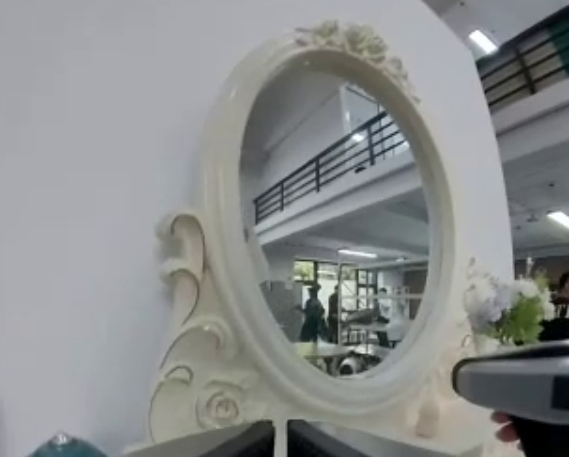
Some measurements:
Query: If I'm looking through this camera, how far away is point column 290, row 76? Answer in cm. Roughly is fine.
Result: 48 cm
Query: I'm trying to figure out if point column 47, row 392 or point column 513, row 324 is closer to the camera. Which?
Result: point column 47, row 392
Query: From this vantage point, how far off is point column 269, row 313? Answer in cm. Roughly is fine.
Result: 34 cm
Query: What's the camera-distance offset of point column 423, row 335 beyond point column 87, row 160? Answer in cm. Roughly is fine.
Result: 13 cm
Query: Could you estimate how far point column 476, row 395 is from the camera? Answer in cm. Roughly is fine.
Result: 14 cm
